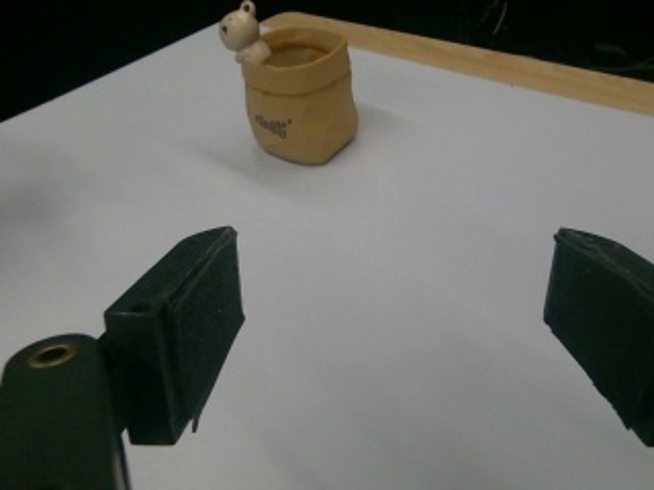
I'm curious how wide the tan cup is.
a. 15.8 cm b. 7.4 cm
b
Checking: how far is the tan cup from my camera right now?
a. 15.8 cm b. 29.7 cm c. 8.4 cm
b
